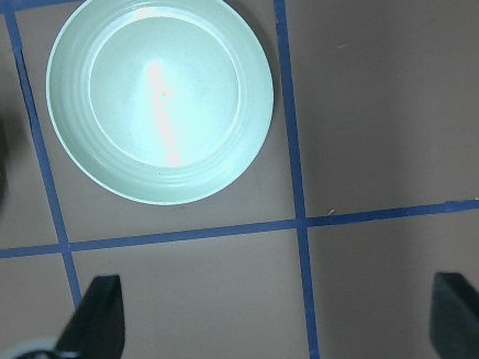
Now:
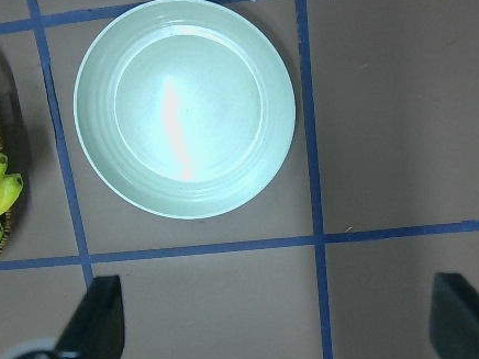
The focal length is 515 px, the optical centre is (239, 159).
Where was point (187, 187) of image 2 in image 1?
[165, 172]
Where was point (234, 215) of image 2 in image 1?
[215, 200]
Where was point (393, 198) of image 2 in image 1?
[375, 180]
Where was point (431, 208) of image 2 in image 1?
[413, 189]
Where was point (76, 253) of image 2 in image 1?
[56, 241]
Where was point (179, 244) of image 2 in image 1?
[160, 230]
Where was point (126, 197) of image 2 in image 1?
[104, 183]
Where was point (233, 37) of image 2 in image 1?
[208, 18]
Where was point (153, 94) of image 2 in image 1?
[128, 78]
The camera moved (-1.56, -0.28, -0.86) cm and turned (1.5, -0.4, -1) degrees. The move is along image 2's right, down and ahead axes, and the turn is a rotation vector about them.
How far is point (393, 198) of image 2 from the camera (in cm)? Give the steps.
In image 1: (375, 180)
Lens distortion: small
Corrected for the turn = (375, 180) rotated by (-1.5, 0.4, 1) degrees = (379, 196)
Shift in x = 379 − 393 = -14 px
Pixels from centre = 379 − 239 = 140 px
Depth = (focal length × move right − pixels from centre × move ahead) ÷ shift = (515 × (-1.56) − 140 × (-0.86)) ÷ (-14) = (-803.4 − (-120.4)) ÷ (-14) = -683 ÷ (-14) = 48.8 cm
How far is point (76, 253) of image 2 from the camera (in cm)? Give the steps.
In image 1: (56, 241)
Lens distortion: small
Corrected for the turn = (56, 241) rotated by (-1.5, 0.4, 1) degrees = (58, 251)
Shift in x = 58 − 76 = -18 px
Pixels from centre = 58 − 239 = -181 px
Depth = (focal length × move right − pixels from centre × move ahead) ÷ shift = (515 × (-1.56) − (-181) × (-0.86)) ÷ (-18) = (-803.4 − 155.66) ÷ (-18) = -959.06 ÷ (-18) = 53.3 cm
